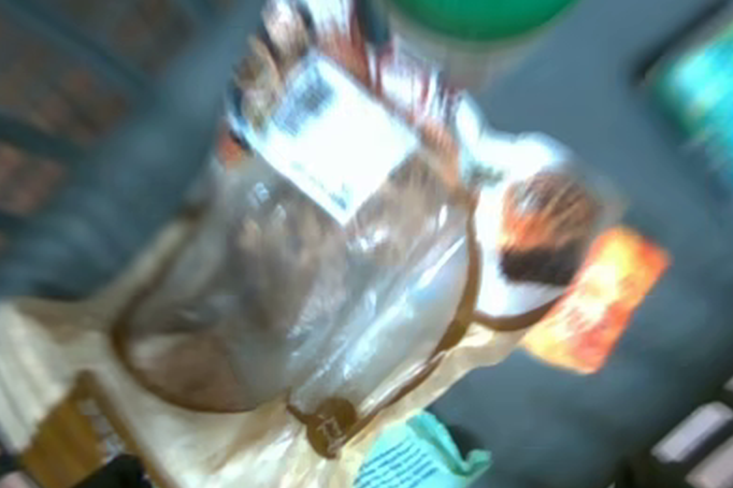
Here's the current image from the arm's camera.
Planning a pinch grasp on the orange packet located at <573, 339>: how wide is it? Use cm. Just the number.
2.5
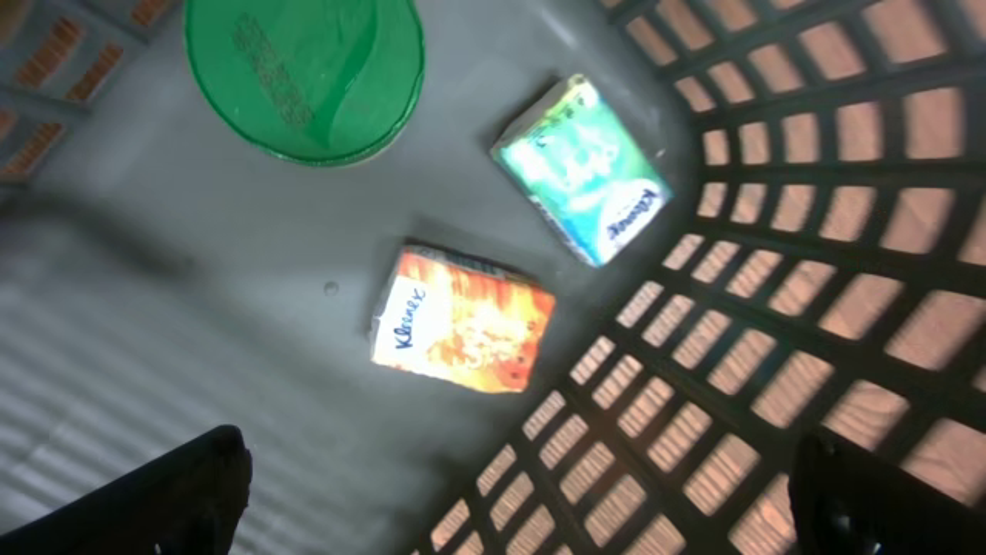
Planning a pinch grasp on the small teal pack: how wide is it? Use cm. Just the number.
5.1
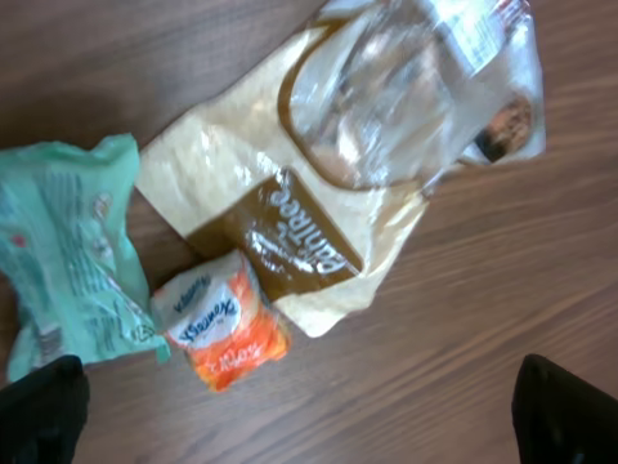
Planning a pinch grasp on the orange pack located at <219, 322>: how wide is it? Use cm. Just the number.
4.8
